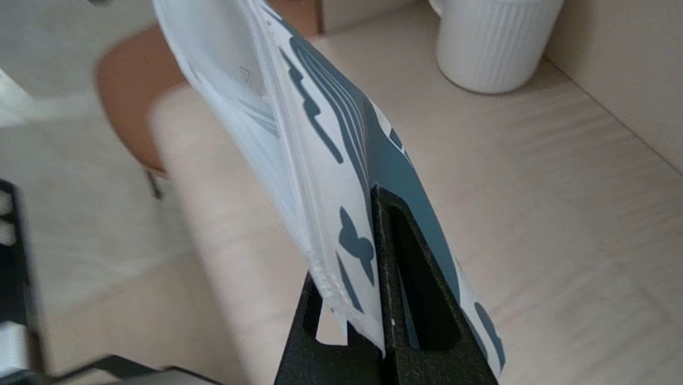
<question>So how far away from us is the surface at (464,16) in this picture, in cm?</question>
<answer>39.0 centimeters</answer>
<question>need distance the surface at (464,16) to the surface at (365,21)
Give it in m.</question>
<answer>0.137 meters</answer>
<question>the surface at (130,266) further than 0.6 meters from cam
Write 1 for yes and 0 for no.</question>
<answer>1</answer>
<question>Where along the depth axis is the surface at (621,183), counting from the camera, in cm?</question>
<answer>37.8 centimeters</answer>
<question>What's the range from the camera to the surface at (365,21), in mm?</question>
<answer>500 millimeters</answer>
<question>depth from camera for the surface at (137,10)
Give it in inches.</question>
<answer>74.2 inches</answer>
